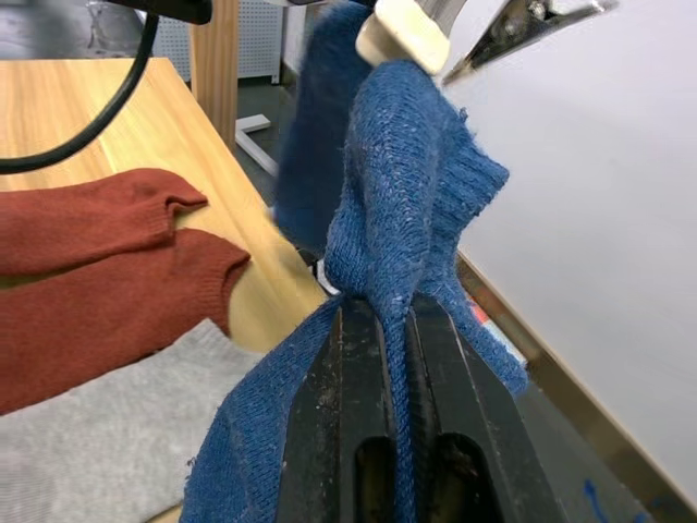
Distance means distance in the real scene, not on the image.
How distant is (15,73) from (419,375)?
0.555m

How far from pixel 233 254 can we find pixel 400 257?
0.235 m

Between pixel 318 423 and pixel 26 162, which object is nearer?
pixel 318 423

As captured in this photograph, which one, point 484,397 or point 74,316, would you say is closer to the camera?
point 484,397

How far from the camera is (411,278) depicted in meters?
0.089

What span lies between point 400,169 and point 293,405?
0.057m

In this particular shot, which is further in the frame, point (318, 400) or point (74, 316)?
point (74, 316)

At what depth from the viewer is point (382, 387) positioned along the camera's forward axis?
65 mm

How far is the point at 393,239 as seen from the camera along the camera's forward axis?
90mm

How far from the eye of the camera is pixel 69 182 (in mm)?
325

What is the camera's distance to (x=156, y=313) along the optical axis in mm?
263

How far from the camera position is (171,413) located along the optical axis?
226 millimetres

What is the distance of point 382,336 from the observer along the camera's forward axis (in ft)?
0.248

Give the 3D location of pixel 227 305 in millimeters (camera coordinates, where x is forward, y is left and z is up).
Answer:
(281, 80, -31)

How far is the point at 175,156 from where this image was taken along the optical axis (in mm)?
381

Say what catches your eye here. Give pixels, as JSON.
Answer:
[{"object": "clip", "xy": [403, 33]}]

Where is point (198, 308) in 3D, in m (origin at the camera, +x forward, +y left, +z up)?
(0.270, 0.095, -0.032)
